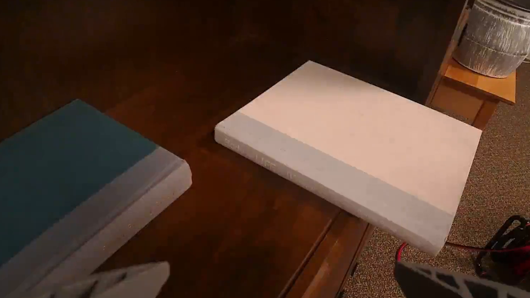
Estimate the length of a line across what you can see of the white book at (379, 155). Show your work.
True span: about 23.5 cm
Edges: (256, 98), (461, 194)
Apparent span = sqrt((461 - 256)^2 + (194 - 98)^2) = 226 px
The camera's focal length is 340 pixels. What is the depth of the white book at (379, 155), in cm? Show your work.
Distance from the camera = focal length * true span / apparent span = 340 * 23.5 / 226 = 35.4 cm
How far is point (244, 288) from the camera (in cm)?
25.2
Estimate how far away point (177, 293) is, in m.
0.244
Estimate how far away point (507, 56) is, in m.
1.132
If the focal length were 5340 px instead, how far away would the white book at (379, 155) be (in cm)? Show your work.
Distance from the camera = focal length * true span / apparent span = 5340 * 23.5 / 226 = 555.3 cm
